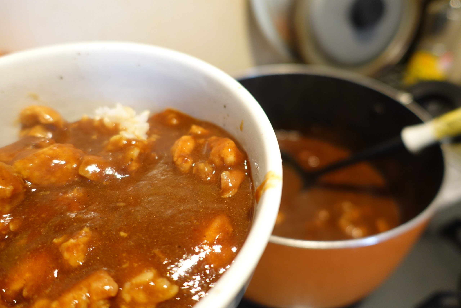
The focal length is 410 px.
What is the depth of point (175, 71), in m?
0.219
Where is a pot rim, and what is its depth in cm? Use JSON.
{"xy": [385, 91], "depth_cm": 39.3}
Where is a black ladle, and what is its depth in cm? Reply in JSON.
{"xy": [345, 161], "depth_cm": 38.7}
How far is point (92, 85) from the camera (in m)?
0.224
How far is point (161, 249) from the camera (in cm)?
18.5
